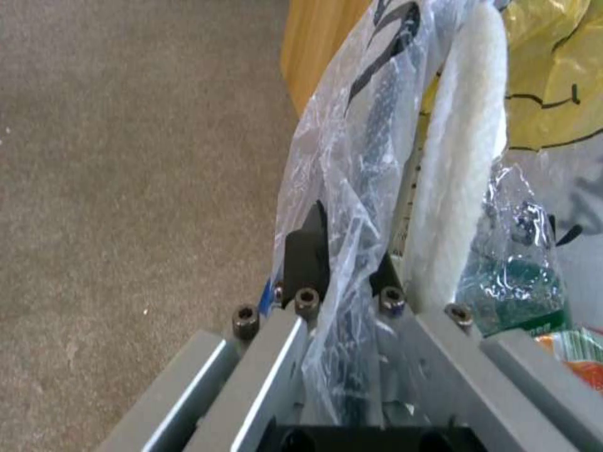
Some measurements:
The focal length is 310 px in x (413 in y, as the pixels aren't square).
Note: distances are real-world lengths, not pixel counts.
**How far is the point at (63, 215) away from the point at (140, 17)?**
39.4 centimetres

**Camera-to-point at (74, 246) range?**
38.9 centimetres

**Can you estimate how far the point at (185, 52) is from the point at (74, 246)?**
37.6 centimetres

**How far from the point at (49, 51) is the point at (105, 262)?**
34.6 centimetres

